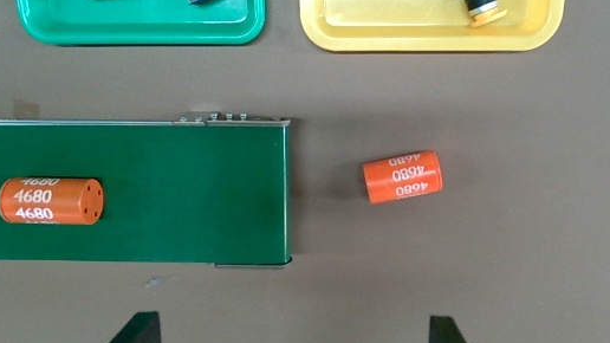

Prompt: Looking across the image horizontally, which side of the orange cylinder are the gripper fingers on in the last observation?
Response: Right.

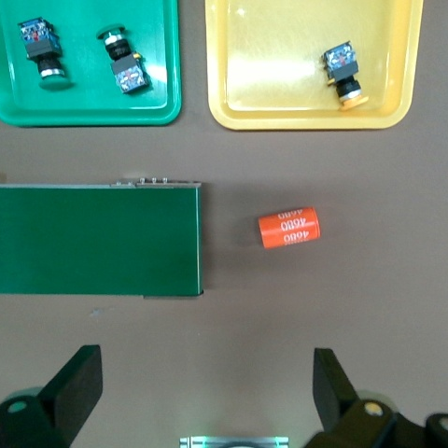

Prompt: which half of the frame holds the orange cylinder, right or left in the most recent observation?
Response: Right.

